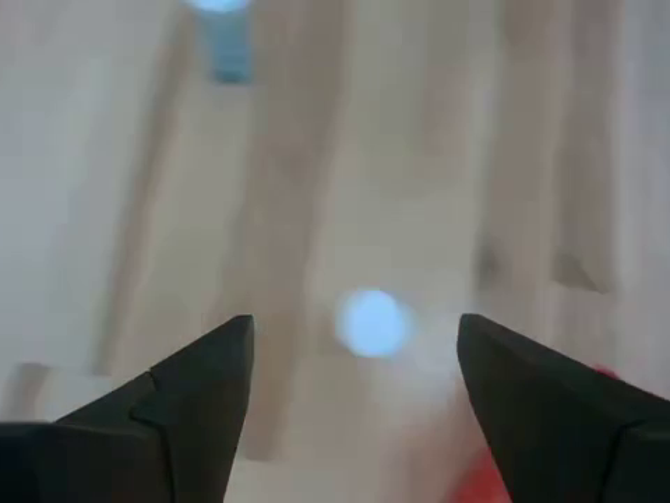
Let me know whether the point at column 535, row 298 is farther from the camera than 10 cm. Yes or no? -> Yes.
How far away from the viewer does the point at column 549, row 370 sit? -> 8 cm.
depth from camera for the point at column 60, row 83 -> 24 cm.
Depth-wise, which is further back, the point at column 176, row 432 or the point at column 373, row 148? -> The point at column 373, row 148.
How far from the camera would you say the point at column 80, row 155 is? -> 24 cm.
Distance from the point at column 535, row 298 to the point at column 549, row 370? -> 18 cm.
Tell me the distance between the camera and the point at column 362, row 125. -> 26 cm.
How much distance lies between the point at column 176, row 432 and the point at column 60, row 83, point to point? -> 26 cm.
